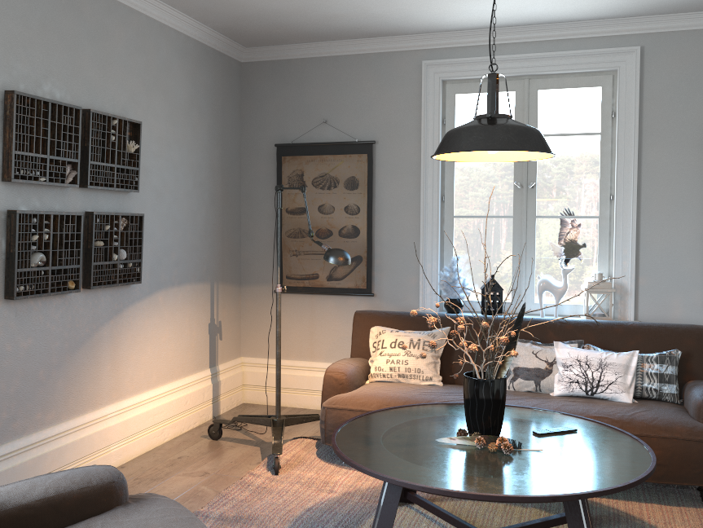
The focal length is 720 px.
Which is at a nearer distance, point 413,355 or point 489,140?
point 489,140

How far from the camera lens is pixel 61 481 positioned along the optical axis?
233 cm

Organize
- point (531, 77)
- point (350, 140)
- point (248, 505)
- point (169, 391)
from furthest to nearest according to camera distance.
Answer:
point (350, 140) → point (531, 77) → point (169, 391) → point (248, 505)

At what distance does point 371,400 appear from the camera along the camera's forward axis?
404cm

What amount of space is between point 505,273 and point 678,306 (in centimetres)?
113

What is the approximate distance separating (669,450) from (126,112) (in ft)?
11.2

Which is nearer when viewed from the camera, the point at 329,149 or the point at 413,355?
the point at 413,355

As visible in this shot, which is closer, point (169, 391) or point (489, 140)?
point (489, 140)

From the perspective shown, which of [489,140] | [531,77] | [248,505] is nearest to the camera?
[489,140]

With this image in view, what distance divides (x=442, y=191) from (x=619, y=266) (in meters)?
1.31

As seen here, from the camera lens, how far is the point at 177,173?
4737 mm

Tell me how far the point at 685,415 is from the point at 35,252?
335 centimetres

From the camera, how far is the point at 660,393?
3.99m

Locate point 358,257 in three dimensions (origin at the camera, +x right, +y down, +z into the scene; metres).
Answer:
(0.05, -0.05, 5.32)

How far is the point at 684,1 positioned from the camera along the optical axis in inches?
170

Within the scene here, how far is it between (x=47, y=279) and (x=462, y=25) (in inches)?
122

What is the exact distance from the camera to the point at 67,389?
375 cm

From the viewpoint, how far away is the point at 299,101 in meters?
5.45

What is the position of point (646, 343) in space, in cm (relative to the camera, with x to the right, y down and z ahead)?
(171, 46, 421)

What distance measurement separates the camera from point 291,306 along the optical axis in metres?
5.54

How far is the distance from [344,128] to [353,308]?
1339 millimetres

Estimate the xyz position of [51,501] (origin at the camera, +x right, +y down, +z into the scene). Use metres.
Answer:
(-0.94, 0.75, 2.26)

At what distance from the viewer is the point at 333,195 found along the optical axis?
17.6 ft
